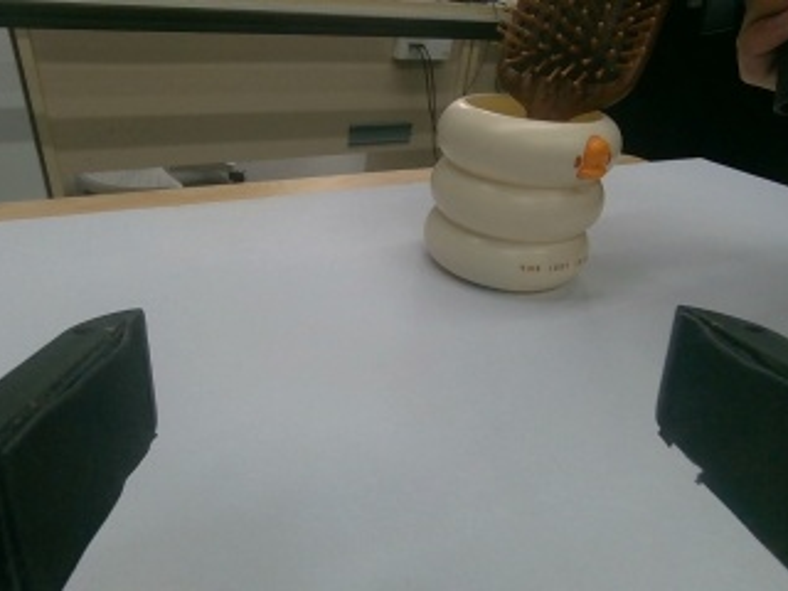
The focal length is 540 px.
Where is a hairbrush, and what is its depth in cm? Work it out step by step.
Position in the image: (577, 43)
Edge pixels: (501, 60), (646, 60)
Apparent span = 646 - 501 = 145 px
Actual span: about 7.6 cm
Distance = focal length * actual span / apparent span = 540 * 7.6 / 145 = 28.3 cm
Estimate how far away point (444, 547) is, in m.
0.171
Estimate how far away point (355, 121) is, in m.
1.558
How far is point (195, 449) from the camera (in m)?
0.199
